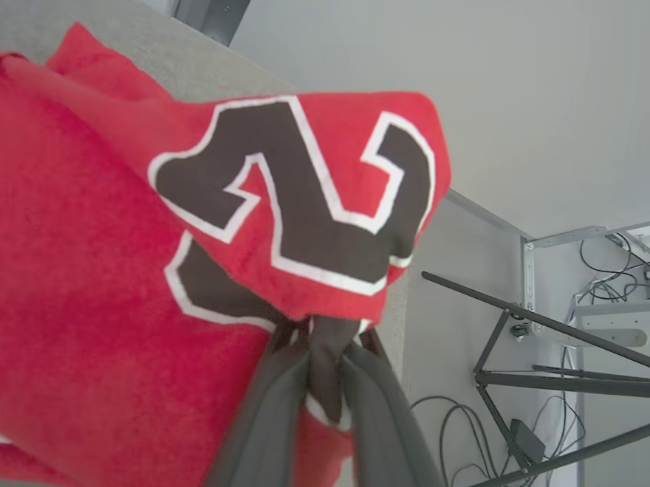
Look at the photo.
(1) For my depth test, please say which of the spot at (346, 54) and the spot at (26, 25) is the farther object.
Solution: the spot at (346, 54)
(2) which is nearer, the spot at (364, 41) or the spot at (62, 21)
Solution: the spot at (62, 21)
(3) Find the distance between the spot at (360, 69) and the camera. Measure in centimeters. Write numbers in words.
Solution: fifty-three centimetres
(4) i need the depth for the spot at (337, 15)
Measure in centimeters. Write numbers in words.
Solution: forty-six centimetres
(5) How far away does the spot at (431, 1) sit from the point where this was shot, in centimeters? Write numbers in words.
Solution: forty-four centimetres
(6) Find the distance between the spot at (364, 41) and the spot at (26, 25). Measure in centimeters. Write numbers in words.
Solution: thirty-nine centimetres
